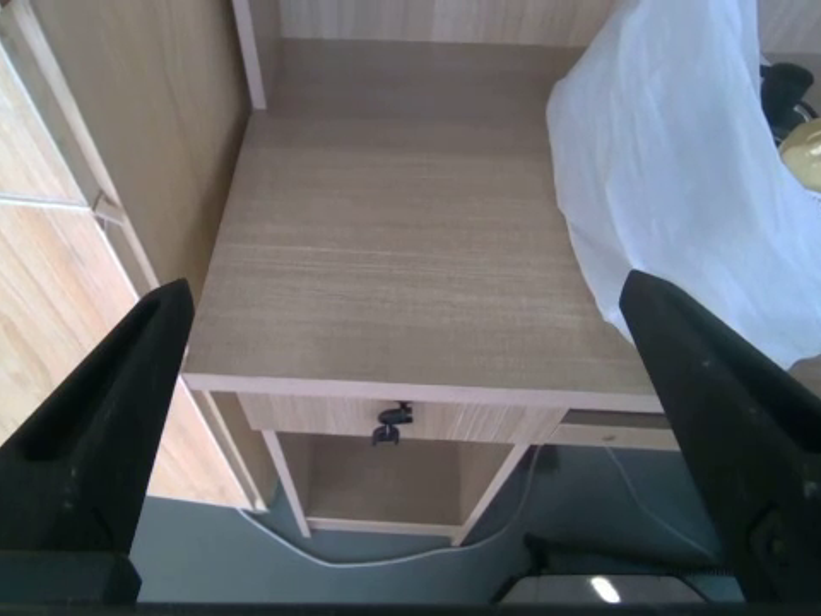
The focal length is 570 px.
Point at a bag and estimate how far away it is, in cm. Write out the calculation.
Position in the image: (695, 189)
Opposite edges: (575, 254), (781, 162)
Apparent size = sqrt((781 - 575)**2 + (254 - 162)**2) = 226 px
Physical size ~ 15.7 cm
Depth = focal length * physical size / apparent size = 570 * 15.7 / 226 = 39.6 cm
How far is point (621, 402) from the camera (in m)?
0.417
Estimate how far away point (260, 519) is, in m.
1.031
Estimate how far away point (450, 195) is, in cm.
52.4
